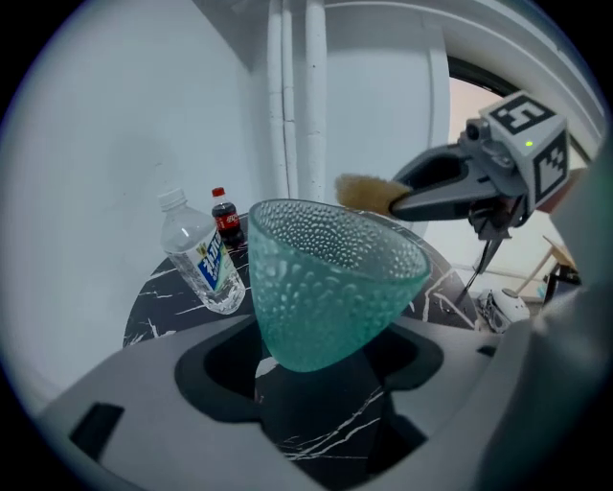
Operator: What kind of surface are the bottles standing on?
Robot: They are standing on a black tabletop with white marble-like veins.
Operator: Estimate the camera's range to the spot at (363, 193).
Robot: Approximately 12.1 centimetres.
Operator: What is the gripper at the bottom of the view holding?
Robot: A teal, bumpy-textured cup
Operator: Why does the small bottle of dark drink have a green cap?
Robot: The cap on the bottle of dark drink is actually red, not green.
